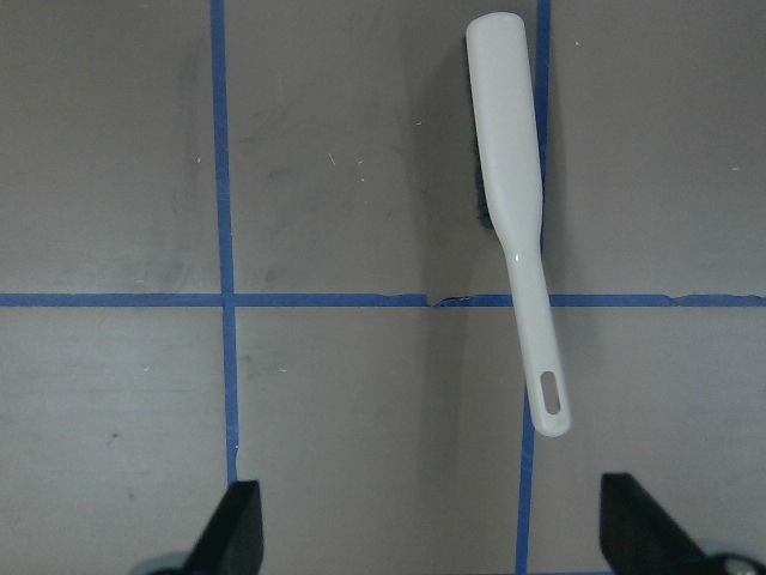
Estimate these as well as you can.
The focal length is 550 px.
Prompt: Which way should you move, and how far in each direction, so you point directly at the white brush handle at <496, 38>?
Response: Right by 5.9 centimeters; up by 20.0 centimeters

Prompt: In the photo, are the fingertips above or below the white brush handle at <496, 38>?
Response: Below

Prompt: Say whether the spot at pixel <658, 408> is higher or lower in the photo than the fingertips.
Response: Higher

